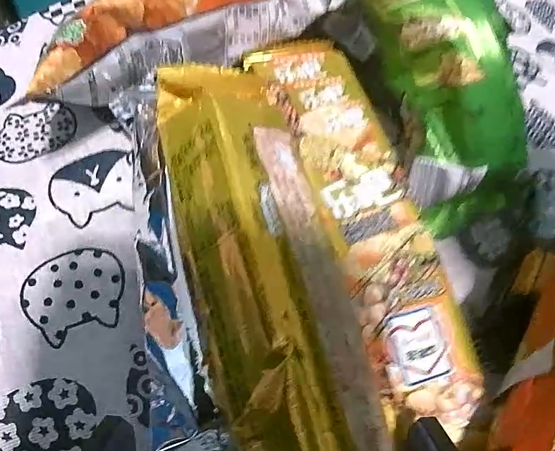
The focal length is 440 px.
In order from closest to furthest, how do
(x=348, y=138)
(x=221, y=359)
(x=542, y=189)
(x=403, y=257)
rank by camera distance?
1. (x=221, y=359)
2. (x=403, y=257)
3. (x=348, y=138)
4. (x=542, y=189)

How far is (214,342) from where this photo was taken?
0.119m

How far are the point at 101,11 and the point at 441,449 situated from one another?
176 mm

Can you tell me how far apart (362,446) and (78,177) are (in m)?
0.152

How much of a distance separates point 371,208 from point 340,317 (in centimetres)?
4.9

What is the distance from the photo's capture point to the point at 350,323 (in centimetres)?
11.5

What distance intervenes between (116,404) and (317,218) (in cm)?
9.2

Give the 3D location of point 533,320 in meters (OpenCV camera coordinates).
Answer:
(0.084, 0.027, 0.121)

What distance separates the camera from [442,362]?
0.408 feet

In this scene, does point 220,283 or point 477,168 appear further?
point 477,168

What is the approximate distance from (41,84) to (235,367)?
0.376 ft

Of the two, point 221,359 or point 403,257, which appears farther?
point 403,257

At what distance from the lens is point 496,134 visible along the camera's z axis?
153 millimetres

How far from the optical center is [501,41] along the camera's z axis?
0.143 metres

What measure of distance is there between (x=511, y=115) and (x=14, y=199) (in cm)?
20.7

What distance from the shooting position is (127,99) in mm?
170

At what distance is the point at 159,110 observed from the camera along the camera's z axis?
148mm

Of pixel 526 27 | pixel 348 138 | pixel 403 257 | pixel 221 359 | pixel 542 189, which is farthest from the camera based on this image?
pixel 526 27

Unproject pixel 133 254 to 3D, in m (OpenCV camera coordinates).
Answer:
(-0.055, 0.010, 0.161)

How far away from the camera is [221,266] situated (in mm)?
120

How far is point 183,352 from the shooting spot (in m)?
0.126

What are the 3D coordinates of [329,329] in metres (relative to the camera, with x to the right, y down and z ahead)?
(0.014, 0.027, 0.109)
